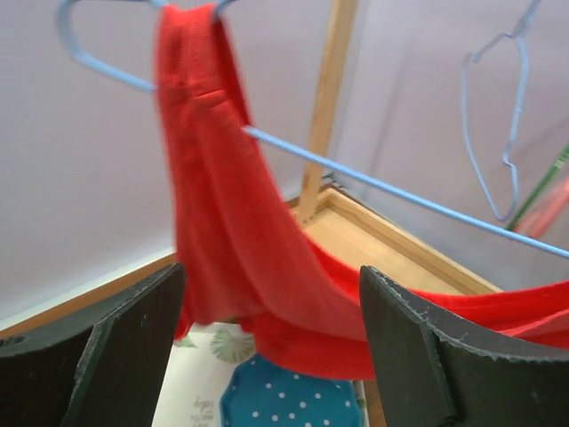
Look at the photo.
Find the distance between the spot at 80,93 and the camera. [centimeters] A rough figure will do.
approximately 49 cm
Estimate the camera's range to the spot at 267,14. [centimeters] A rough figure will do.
approximately 62 cm
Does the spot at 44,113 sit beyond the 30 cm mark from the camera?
yes
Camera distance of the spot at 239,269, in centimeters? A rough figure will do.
approximately 27 cm
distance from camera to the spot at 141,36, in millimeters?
approximately 503 mm
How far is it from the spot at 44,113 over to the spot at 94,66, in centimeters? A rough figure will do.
approximately 9 cm
